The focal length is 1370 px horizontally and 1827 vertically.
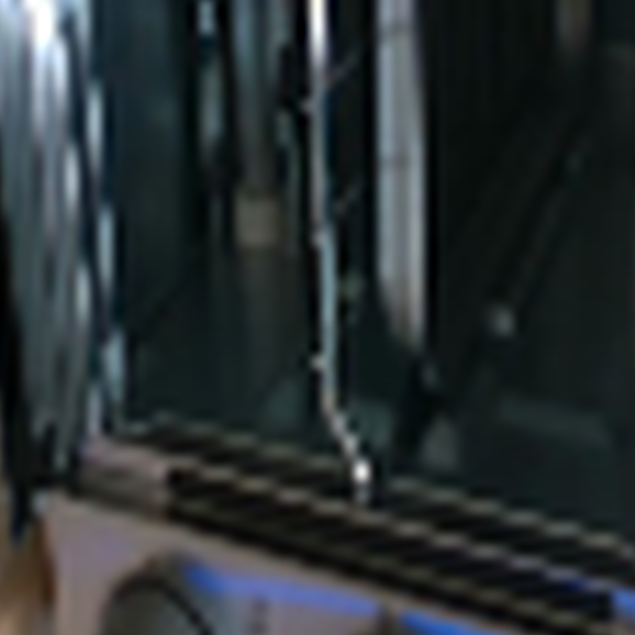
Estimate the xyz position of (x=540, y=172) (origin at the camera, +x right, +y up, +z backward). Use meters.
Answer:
(0.075, 0.036, -0.465)

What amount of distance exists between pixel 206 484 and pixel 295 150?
0.342 ft

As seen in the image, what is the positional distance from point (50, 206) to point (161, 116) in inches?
2.50

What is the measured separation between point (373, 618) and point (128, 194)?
4.67 inches

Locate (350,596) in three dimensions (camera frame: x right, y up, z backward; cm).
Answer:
(0.8, -5.3, -34.4)

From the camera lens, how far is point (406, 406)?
0.36m

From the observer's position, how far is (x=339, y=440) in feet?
1.16

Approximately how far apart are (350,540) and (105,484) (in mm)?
71

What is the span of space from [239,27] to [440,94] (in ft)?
0.30

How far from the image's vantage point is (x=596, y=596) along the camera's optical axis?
1.066 feet

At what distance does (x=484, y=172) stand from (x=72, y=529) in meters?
0.15

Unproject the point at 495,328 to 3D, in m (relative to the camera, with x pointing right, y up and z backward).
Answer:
(0.052, -0.002, -0.400)

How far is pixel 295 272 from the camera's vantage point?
42.5 cm

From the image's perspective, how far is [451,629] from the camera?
0.34m

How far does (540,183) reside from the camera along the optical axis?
0.46 metres

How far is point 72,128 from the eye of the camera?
0.36 metres

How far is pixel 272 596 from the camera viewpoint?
0.35 m

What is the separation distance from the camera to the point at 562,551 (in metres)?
0.33
